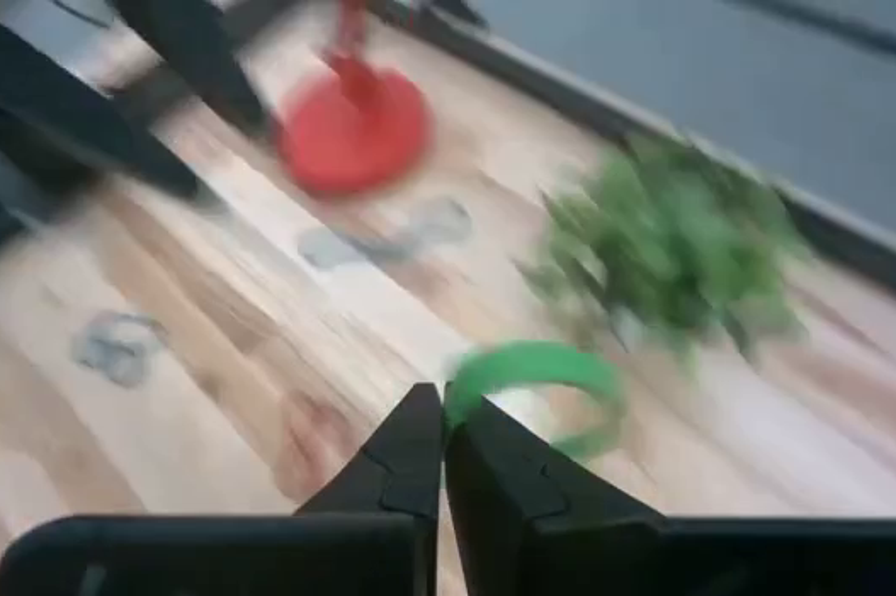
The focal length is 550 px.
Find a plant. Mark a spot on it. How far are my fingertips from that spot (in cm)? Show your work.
Where the fingertips would meet: pixel (442, 403), depth ≈ 10.9 cm
Plant: pixel (670, 236), depth ≈ 27.8 cm
Ahead = object depth − fingertip depth = 27.8 − 10.9 = 16.9 cm
Right of the fingertips ≈ 13.2 cm
Down from the fingertips ≈ -5.5 cm
Distance = √(ahead² + right² + down²) = √(16.9² + 13.2² + (-5.5)²) = 22.1 cm
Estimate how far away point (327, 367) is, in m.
0.45
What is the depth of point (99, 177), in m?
0.58
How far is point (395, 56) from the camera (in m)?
0.58
